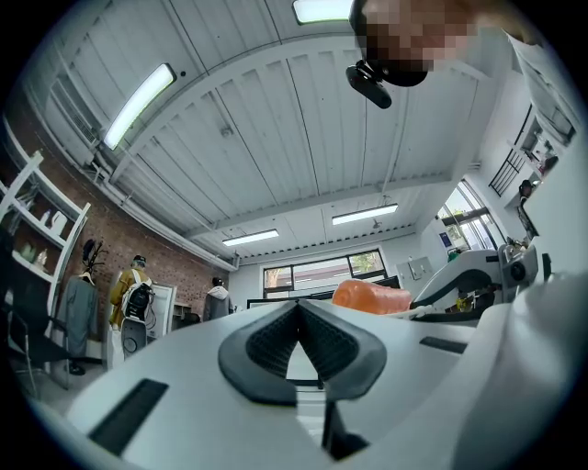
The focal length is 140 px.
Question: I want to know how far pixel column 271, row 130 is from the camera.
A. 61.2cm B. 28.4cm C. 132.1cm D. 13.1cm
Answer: C.

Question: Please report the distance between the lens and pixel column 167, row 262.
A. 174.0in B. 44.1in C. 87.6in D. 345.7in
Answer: C.

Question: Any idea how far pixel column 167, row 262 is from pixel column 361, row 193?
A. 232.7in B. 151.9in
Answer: B.

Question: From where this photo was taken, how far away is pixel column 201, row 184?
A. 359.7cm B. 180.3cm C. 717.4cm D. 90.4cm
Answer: B.

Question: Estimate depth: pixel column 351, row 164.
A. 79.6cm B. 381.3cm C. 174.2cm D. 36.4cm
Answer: C.

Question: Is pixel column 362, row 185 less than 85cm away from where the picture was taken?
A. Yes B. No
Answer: B.

